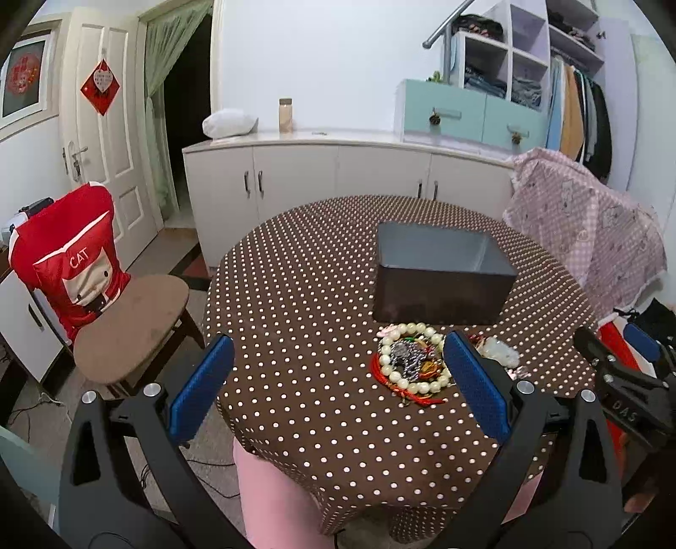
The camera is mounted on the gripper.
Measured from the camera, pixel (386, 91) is 118.1 centimetres away.
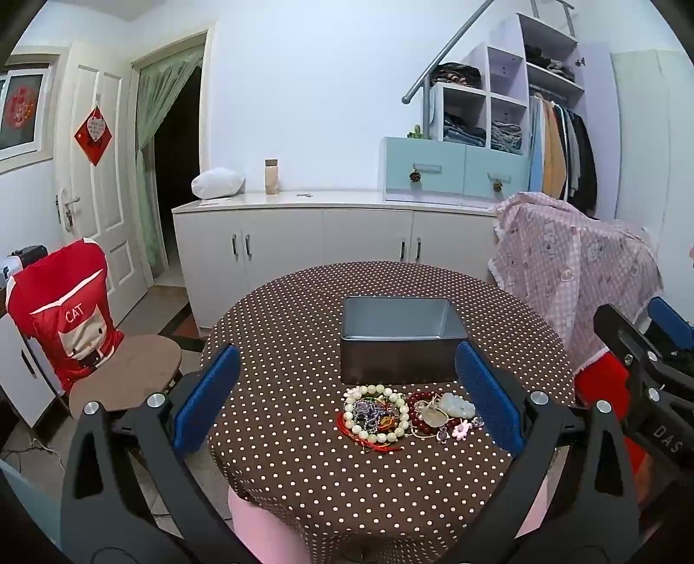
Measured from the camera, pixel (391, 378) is 28.2 centimetres away.
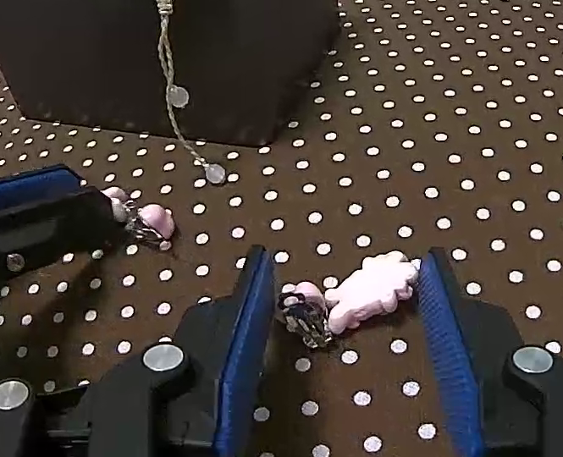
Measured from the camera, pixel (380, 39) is 21.7 centimetres away.
